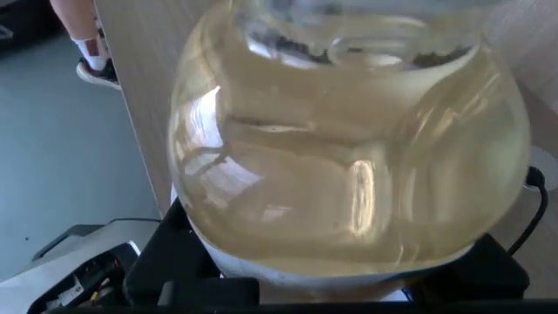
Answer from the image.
In terms of distance to the camera, between pixel x=108, y=181 and pixel x=135, y=108 the larger belongs to pixel x=108, y=181.
From the look of it, pixel x=25, y=300 is 72 cm from the camera.
Depth-wise, of pixel x=29, y=92 and pixel x=26, y=207, the nearer is pixel x=26, y=207.
Pixel x=30, y=141 has a depth from the camera of 121 cm.
The camera is separated from pixel x=87, y=151 by 118 cm.
